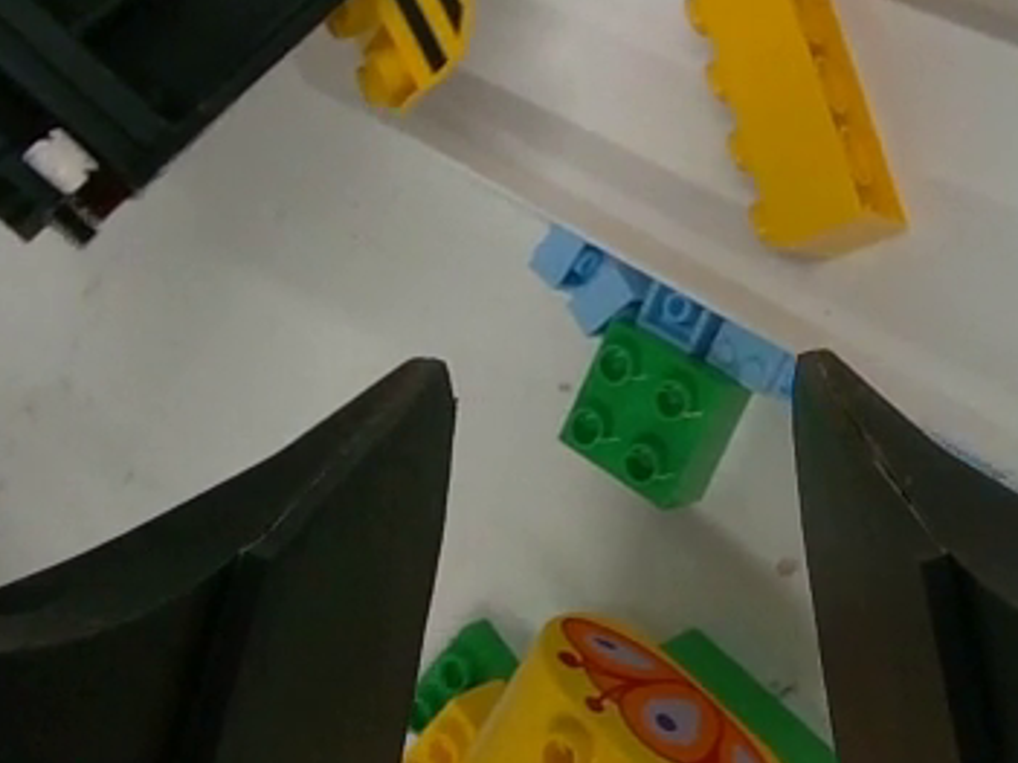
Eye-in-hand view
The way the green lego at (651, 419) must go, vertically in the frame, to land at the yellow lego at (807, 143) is up.
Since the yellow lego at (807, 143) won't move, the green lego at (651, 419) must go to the right in the image to meet it.
